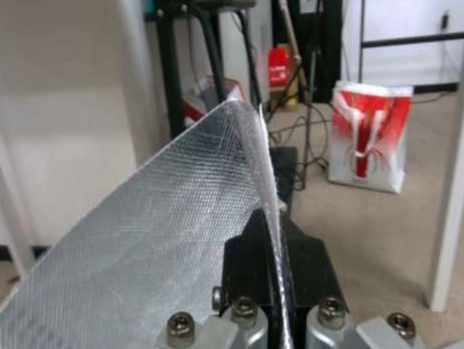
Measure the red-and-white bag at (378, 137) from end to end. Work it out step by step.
Physical size ~ 28.5 cm
Edge pixels: (332, 133), (405, 140)
Size in the image = sqrt((405 - 332)**2 + (140 - 133)**2) = 73 px
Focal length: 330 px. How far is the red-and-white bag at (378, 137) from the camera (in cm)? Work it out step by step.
Distance from the camera = focal length * physical size / size in the image = 330 * 28.5 / 73 = 128.8 cm
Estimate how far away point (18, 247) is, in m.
1.071
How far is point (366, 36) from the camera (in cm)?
261.6
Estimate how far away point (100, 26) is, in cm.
84.5
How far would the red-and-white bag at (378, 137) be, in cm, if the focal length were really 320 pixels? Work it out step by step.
Distance from the camera = focal length * physical size / size in the image = 320 * 28.5 / 73 = 124.9 cm
